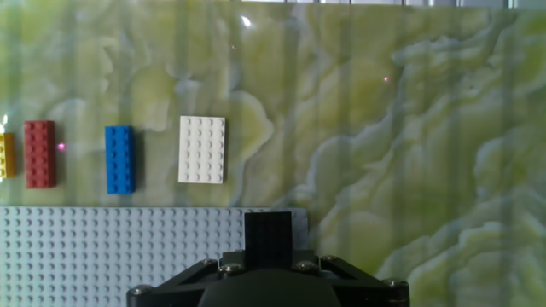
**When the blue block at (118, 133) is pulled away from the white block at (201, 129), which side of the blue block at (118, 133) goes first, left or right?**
left

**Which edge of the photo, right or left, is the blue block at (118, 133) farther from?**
right

